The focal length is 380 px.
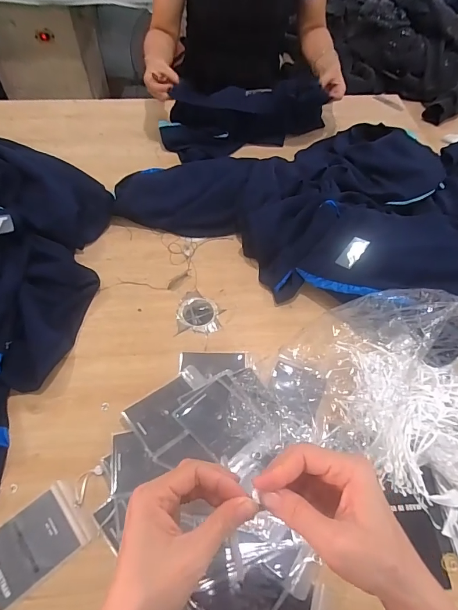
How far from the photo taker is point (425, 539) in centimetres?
46.1

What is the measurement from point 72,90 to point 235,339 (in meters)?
1.754

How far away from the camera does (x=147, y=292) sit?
66.3 cm

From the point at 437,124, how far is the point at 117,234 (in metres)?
0.894

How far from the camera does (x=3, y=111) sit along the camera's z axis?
0.921m

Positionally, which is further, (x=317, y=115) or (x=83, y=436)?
(x=317, y=115)

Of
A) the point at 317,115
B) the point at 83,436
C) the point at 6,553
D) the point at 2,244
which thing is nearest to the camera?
the point at 6,553

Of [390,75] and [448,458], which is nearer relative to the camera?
[448,458]

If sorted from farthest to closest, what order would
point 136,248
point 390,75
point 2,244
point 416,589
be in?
1. point 390,75
2. point 136,248
3. point 2,244
4. point 416,589

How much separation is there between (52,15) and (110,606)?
2.023 metres

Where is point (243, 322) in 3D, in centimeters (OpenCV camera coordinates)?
(2.4, 2.9, 64.2)

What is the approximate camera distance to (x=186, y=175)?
741 mm

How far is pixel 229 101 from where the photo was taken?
858 mm

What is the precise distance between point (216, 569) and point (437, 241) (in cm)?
57.0

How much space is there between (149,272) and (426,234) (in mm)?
480

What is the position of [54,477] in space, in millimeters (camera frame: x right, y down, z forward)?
(-233, 230, 503)

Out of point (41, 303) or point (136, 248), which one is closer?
point (41, 303)

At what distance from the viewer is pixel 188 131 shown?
2.873ft

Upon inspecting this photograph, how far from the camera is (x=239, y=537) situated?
434mm

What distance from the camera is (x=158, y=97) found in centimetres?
81.9

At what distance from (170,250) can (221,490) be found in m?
0.517

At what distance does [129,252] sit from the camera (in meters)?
0.717

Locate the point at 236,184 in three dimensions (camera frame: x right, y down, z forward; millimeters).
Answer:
(14, -232, 726)
